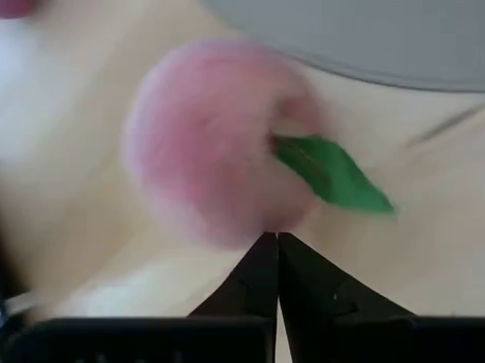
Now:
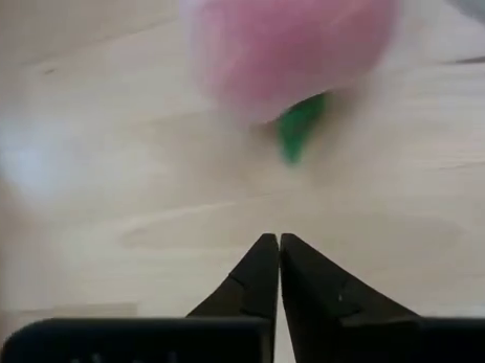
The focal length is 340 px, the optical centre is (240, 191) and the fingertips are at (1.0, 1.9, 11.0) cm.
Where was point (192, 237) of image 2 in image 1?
out of view
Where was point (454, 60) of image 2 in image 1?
[419, 135]
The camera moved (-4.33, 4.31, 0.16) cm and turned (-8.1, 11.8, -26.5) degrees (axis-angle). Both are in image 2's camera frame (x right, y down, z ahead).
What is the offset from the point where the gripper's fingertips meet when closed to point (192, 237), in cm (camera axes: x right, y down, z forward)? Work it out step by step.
In image 1: out of view, so can't triangulate
Depth ≈ 19.3 cm
Right of the camera = (x - centre x) * depth / focal length = (192 - 240) * 19.3 / 340 = -2.7 cm
Down from the camera = (y - centre y) * depth / focal length = (237 - 191) * 19.3 / 340 = 2.6 cm
Offset = (right, down, depth) - fingertips = (-2.7, 2.6, 19.3) - (1.0, 1.9, 11.0) = (-3.7, 0.7, 8.3) cm
Between the fingers? no
